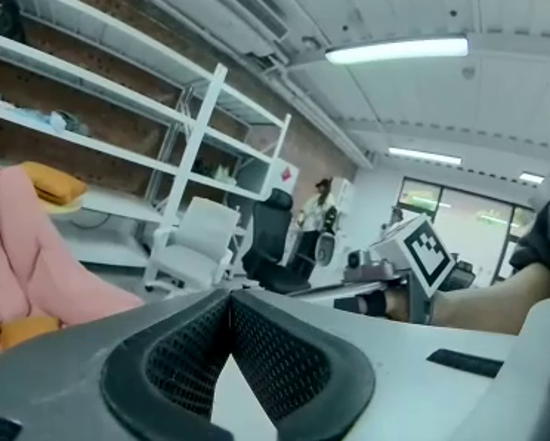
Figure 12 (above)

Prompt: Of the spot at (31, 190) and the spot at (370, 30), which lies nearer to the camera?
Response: spot at (31, 190)

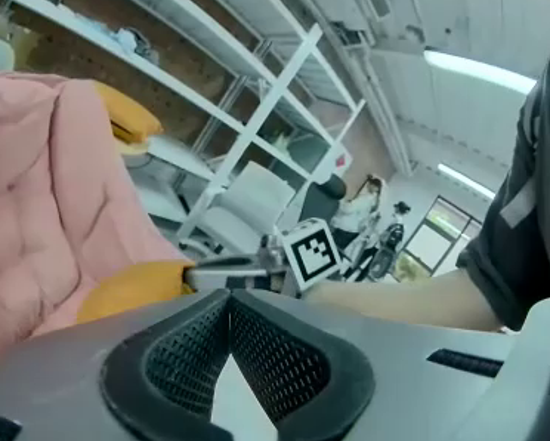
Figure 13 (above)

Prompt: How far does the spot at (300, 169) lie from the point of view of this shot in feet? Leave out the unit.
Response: 7.3

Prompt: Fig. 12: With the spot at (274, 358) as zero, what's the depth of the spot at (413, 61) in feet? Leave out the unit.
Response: 6.2

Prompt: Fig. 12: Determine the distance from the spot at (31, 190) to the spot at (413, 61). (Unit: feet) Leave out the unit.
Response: 10.7

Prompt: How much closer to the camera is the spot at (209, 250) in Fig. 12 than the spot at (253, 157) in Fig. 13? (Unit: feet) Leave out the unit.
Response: 2.3

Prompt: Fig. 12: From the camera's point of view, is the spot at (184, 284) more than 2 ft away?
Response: Yes.

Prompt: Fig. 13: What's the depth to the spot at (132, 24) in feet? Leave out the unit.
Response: 3.4

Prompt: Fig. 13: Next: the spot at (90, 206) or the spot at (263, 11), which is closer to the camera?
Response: spot at (90, 206)

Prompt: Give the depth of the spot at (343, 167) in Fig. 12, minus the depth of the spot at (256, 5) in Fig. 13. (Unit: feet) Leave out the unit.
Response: 13.6

